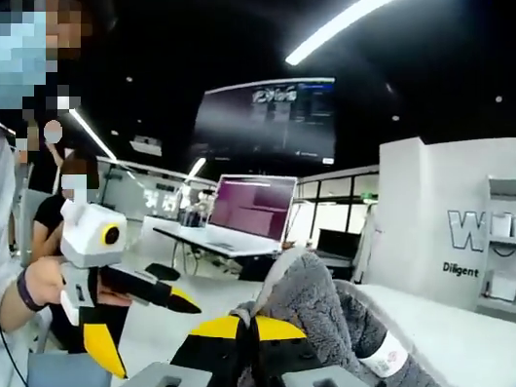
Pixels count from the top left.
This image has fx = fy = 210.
Q1. What's the monitor at (253, 203)'s width?
A. 9 inches
B. 4 inches
C. 2 inches
A1. A

Q2. Estimate depth: the monitor at (253, 203).
A. 29 inches
B. 42 inches
A2. A

